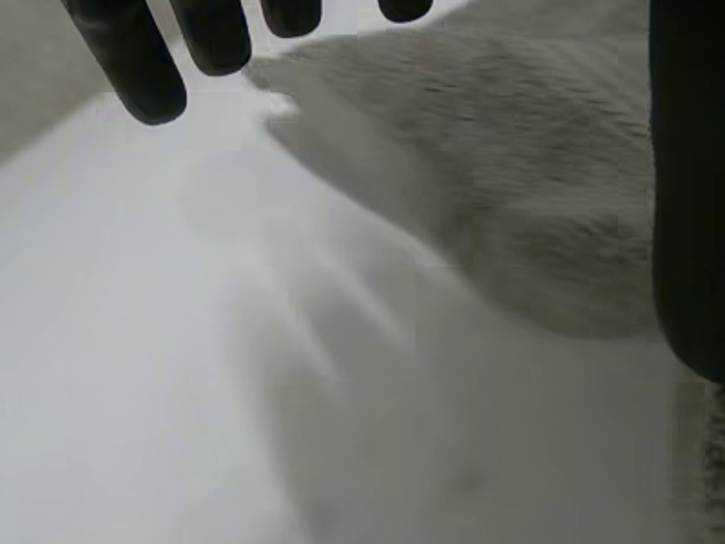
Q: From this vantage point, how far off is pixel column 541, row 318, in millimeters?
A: 179 millimeters.
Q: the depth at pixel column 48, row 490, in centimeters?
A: 24 centimeters.
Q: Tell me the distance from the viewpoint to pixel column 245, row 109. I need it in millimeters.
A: 412 millimeters.
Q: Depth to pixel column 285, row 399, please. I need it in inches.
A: 8 inches.
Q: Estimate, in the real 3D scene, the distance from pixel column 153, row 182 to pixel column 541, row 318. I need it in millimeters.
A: 285 millimeters.
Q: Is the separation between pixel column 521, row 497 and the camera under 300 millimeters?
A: Yes.
